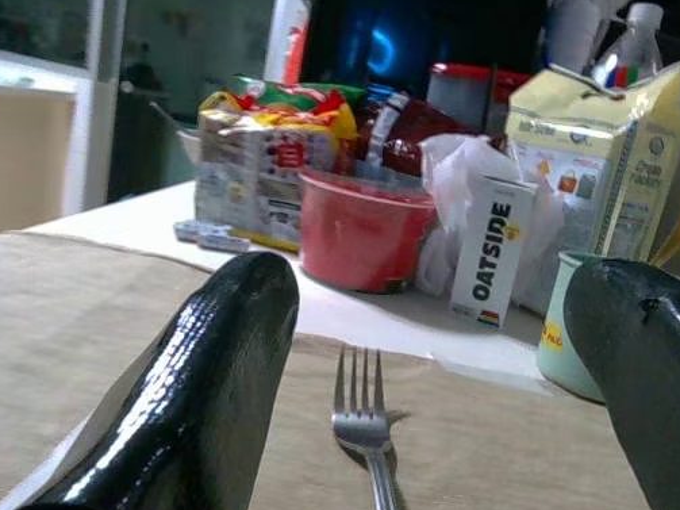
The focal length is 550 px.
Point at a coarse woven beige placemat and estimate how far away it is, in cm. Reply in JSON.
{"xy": [517, 479], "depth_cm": 24.5}
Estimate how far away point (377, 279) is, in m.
0.47
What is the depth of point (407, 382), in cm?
31.8
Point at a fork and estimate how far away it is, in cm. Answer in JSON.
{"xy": [360, 425], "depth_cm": 25.7}
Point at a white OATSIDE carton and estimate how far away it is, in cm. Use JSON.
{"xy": [499, 218], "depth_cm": 42.5}
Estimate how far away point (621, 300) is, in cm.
8.5
